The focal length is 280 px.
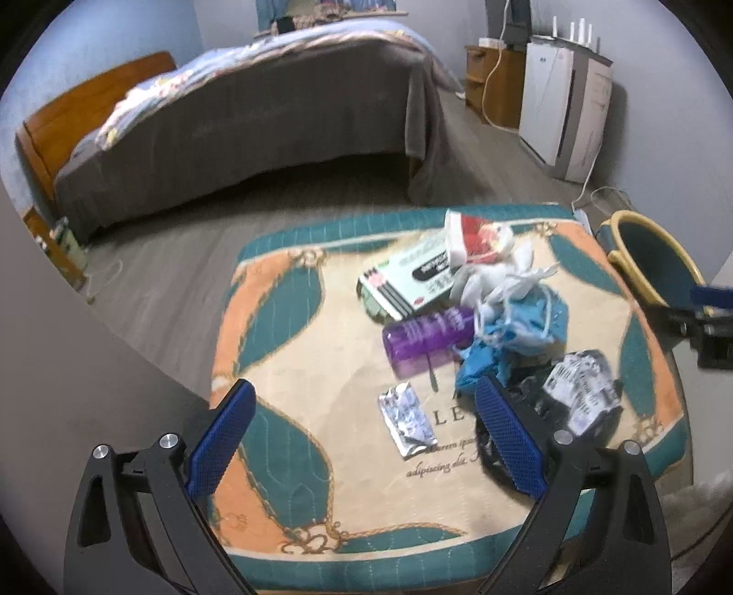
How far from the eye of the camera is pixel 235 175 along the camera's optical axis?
0.79m

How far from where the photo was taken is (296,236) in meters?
0.35

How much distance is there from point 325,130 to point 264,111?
0.20 metres

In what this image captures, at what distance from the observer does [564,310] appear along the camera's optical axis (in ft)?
0.79

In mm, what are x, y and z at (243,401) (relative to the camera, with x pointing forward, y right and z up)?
(95, -47, -38)

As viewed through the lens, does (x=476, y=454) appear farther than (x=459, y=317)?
No

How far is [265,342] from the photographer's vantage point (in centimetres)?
27.1

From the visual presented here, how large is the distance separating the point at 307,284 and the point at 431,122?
1.984ft

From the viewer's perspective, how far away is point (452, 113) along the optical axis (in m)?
1.44

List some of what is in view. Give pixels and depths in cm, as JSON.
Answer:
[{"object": "purple bottle", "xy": [426, 339], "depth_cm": 23.3}, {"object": "small foil wrapper", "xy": [406, 419], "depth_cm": 20.8}, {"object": "white box", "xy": [408, 279], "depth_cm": 28.3}, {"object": "patterned mat", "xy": [293, 357], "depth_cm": 26.0}]

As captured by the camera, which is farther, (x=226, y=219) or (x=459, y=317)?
(x=226, y=219)

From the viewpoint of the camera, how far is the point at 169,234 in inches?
33.61

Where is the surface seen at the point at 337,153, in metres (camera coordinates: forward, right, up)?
(0.725, -0.084, 0.429)

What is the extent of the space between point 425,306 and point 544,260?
18.3 cm

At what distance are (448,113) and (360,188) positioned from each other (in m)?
1.14

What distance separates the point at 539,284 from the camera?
0.861 ft

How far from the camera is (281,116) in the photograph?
25.43 inches

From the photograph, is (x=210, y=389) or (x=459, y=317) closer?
(x=459, y=317)
